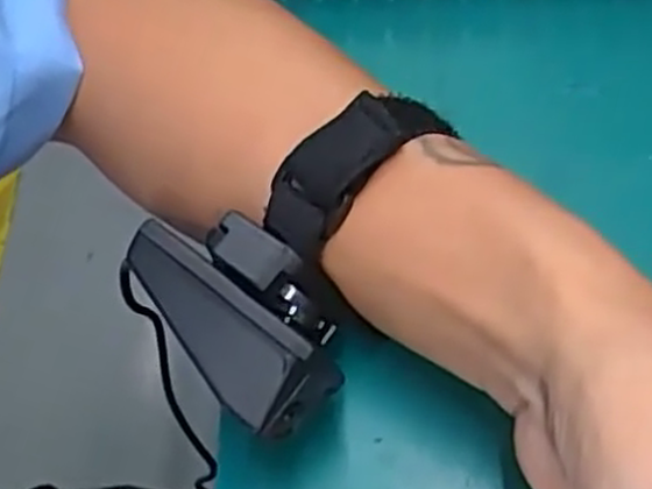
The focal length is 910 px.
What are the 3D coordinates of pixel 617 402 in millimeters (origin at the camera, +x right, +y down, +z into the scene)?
(61, 33, 192)

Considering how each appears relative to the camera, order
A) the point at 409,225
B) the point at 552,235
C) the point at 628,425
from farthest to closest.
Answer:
the point at 409,225, the point at 552,235, the point at 628,425

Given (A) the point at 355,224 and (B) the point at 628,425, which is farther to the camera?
(A) the point at 355,224

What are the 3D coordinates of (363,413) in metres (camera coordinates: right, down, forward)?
(0.012, 0.052, 0.287)

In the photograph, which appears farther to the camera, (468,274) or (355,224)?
(355,224)

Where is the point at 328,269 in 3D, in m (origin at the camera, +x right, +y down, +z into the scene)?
(0.001, 0.007, 0.265)

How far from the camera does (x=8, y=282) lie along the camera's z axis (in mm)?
1208

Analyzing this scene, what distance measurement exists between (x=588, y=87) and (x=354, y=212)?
0.137m

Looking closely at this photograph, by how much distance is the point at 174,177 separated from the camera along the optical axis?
0.294 m

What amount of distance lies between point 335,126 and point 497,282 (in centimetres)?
6.8

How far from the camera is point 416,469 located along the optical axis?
0.283m

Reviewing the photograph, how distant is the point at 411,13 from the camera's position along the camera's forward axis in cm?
38.7

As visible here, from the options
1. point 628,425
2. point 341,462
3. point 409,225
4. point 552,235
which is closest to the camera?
point 628,425

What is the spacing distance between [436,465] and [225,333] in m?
0.080

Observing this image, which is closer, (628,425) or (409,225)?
(628,425)

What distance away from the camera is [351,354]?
11.09 inches

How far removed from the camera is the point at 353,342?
0.919ft

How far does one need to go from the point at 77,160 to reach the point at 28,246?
163 mm

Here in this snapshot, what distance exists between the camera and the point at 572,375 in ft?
0.659

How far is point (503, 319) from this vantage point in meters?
0.224

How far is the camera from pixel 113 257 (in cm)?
116.5

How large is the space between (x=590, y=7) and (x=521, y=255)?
0.608 ft

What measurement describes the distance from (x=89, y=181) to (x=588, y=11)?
84.0 centimetres
